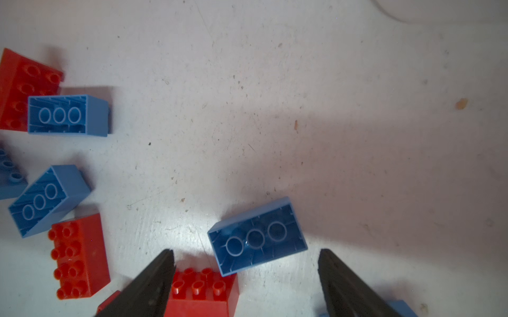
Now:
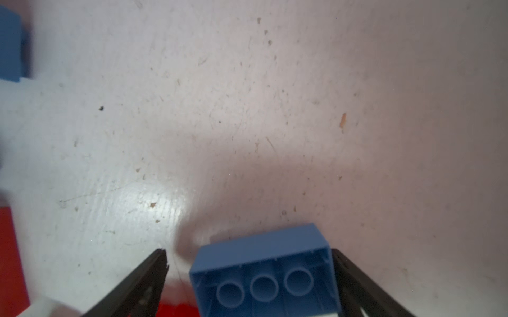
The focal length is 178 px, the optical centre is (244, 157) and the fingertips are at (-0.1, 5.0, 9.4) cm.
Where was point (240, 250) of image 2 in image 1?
[238, 218]
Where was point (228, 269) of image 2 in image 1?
[230, 227]
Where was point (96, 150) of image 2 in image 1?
[147, 169]
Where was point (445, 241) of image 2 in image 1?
[390, 198]
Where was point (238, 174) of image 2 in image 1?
[234, 171]
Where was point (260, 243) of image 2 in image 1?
[251, 213]
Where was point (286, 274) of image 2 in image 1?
[268, 227]
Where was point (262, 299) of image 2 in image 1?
[255, 247]
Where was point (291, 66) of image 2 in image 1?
[257, 98]
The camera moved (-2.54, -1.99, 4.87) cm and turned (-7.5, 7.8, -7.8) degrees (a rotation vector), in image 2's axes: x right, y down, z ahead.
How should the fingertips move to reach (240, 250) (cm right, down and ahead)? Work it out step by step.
In image 1: (238, 218)
Lens distortion: small
Without the rotation = (238, 218) rotated by (7.5, -7.8, 7.8) degrees = (208, 191)
Shift in y = 191 - 250 = -59 px
Pixels from centre = 191 - 157 = 34 px
Depth = (focal length · move down - pixels from centre · move ahead) / shift = (178 · (-1.99) - 34 · 4.87) / (-59) = (-354.22 - 165.58) / (-59) = -519.8 / (-59) = 8.8 cm
Right of the camera ≈ -0.2 cm
Down from the camera ≈ 4.3 cm
Offset = (right, down, depth) - fingertips = (-0.2, 4.3, 8.8) - (-0.1, 5.0, 9.4) = (-0.1, -0.7, -0.6) cm
If I closed now, would that point be between the fingertips? yes
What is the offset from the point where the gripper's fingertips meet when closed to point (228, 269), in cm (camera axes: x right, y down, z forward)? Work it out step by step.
In image 1: (230, 227)
Lens distortion: small
Without the rotation = (230, 227) rotated by (7.5, -7.8, 7.8) degrees = (199, 199)
Shift in y = 199 - 269 = -70 px
Pixels from centre = 199 - 157 = 42 px
Depth = (focal length · move down - pixels from centre · move ahead) / shift = (178 · (-1.99) - 42 · 4.87) / (-70) = (-354.22 - 204.54) / (-70) = -558.76 / (-70) = 8.0 cm
Right of the camera ≈ -0.7 cm
Down from the camera ≈ 4.7 cm
Offset = (right, down, depth) - fingertips = (-0.7, 4.7, 8.0) - (-0.1, 5.0, 9.4) = (-0.6, -0.3, -1.4) cm
If I closed now, would that point be between the fingertips? yes
